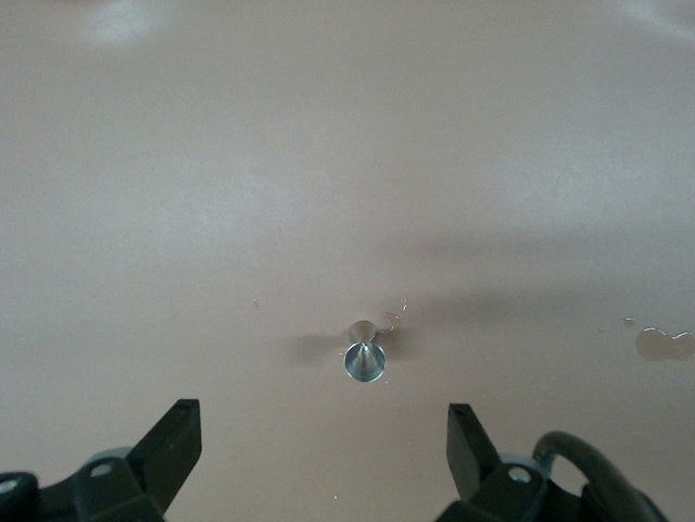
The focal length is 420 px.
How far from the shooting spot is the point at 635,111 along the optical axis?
1.840ft

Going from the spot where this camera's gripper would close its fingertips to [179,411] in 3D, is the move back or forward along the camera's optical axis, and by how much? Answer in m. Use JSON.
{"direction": "back", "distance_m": 0.024}

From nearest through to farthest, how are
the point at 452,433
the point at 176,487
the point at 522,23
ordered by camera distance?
the point at 176,487 < the point at 452,433 < the point at 522,23

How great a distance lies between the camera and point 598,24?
54.9cm

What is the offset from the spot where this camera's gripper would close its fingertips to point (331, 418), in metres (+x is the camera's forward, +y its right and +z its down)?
(0.443, -0.017, 0.158)

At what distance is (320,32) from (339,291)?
34.8 centimetres

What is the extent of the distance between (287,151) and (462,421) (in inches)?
19.42

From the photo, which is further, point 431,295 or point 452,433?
point 431,295

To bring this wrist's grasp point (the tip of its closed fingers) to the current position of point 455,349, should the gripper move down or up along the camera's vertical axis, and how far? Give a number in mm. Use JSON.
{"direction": "down", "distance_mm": 57}

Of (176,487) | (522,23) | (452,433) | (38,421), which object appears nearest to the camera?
(176,487)

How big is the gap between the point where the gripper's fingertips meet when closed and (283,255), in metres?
0.434

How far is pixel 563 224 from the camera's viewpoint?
1.894 ft

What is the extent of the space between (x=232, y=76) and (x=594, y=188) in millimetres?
513

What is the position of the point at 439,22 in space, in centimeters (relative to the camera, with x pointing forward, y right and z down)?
(55.0, 11.6, -32.0)

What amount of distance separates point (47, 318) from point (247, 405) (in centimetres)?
31.1

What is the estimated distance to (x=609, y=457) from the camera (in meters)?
0.612

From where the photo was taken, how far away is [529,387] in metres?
0.602

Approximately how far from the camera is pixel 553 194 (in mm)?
573

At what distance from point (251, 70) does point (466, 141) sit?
30.3 centimetres

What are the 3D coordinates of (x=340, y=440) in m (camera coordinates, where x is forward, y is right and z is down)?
(0.611, -0.015, 0.255)

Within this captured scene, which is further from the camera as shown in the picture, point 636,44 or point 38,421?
point 38,421

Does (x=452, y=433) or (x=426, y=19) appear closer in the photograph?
(x=452, y=433)

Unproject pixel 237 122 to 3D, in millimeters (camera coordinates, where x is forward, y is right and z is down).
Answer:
(566, -153, -193)

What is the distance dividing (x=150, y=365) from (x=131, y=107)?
36.0 centimetres

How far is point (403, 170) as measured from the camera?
1.873 feet

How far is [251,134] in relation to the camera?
1.861 ft

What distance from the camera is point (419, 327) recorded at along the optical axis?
1.947 ft
